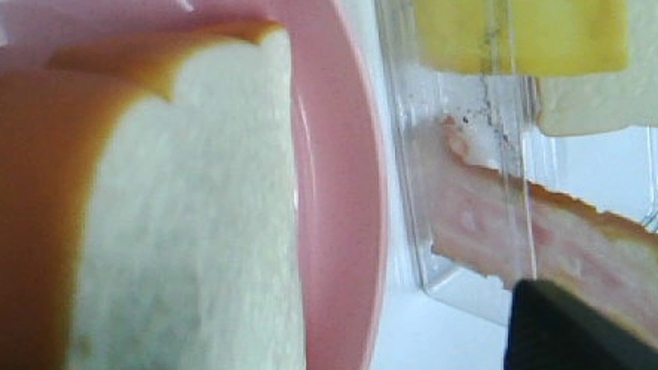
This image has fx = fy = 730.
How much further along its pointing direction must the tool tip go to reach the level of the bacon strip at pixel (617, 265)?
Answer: 8.9 cm
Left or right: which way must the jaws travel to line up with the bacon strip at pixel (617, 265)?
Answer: right
